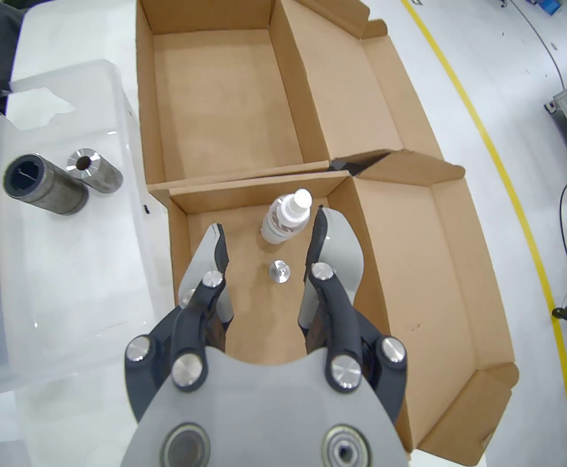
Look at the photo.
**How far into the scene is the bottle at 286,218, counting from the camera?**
18.8 centimetres

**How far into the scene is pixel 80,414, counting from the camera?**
22.2 centimetres

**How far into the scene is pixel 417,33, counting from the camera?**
142.1 centimetres

